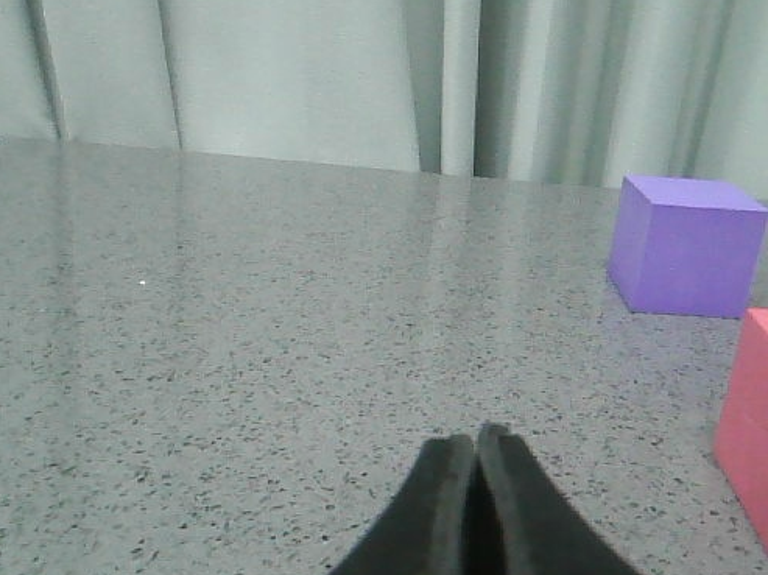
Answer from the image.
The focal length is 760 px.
[INFO] the purple cube distance to camera: 386 millimeters
[INFO] the purple cube_width: 78 millimeters
